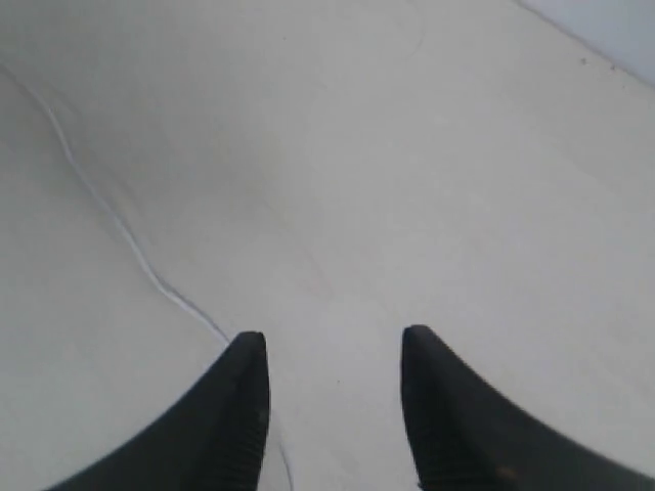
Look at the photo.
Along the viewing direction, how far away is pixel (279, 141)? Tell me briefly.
About 222 millimeters from the camera.
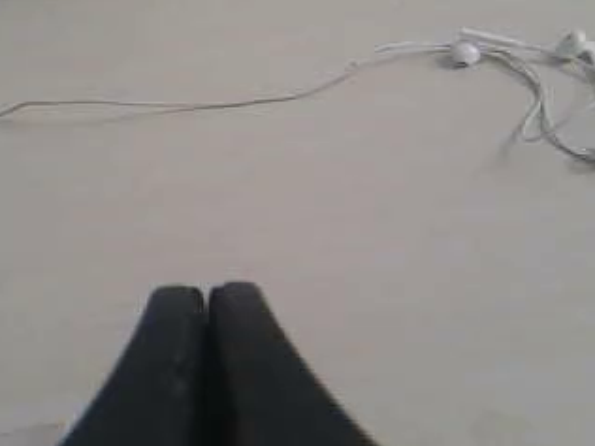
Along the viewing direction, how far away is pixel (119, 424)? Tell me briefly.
About 84 millimeters from the camera.
